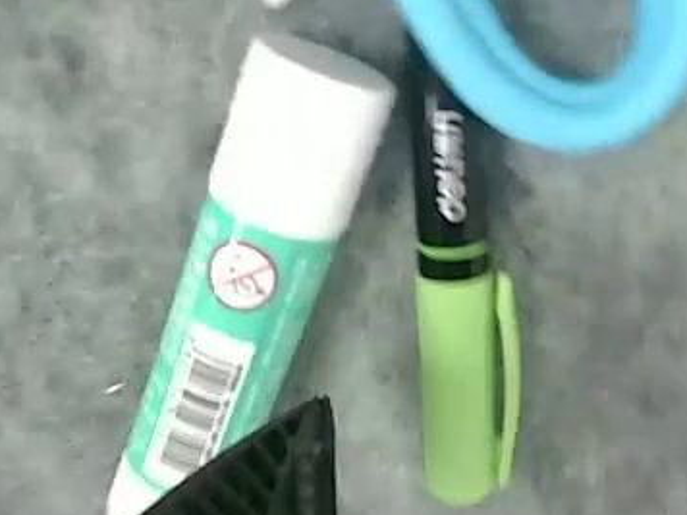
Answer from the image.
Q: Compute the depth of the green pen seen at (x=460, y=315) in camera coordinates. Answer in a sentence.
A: It's roughly 13.1 centimeters from the lens.
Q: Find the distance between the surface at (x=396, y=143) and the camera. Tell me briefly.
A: Looks like 13.4 centimeters.
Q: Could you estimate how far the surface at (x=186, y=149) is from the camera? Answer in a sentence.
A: The camera is 13.7 centimeters from the surface at (x=186, y=149).
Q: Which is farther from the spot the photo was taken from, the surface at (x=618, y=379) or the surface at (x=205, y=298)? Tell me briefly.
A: The surface at (x=618, y=379), I'd say.
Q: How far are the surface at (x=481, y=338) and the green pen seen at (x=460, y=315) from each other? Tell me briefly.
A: approx 0.6 centimeters
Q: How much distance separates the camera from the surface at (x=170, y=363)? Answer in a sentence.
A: It's 13.1 centimeters away.
